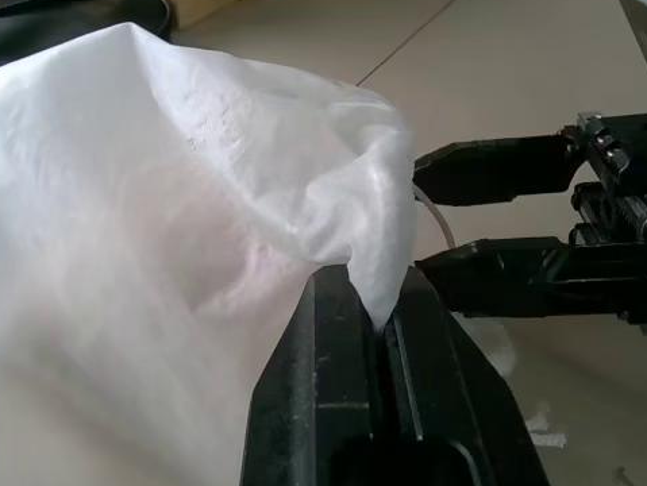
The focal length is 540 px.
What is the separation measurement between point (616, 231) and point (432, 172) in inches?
2.69

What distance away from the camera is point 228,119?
0.355 ft

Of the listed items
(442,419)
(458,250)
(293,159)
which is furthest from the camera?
(458,250)

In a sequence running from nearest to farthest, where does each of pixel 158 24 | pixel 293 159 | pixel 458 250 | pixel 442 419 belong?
pixel 442 419
pixel 293 159
pixel 458 250
pixel 158 24

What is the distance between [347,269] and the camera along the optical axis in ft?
0.254

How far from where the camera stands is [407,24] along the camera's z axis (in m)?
0.388

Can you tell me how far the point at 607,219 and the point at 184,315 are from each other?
139mm

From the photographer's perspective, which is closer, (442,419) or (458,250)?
(442,419)

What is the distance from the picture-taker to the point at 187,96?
0.373 ft

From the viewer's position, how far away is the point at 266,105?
10.8 centimetres

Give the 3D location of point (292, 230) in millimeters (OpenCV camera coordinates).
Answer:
(-5, -2, 91)

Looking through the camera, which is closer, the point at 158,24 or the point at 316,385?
the point at 316,385

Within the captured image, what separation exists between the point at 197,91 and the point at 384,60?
0.271 metres

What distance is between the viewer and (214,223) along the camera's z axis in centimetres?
12.1

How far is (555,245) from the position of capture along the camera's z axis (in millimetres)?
159

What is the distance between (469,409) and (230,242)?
71 millimetres

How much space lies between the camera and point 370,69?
35.4 cm

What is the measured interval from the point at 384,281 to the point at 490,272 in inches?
3.70

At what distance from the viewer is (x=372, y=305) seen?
7.2 centimetres

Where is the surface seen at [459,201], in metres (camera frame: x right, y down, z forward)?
(0.056, -0.017, 0.221)

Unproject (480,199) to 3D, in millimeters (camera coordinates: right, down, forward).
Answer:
(64, -18, 219)

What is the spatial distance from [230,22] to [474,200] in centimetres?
26.2

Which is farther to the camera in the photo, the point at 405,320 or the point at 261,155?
the point at 261,155
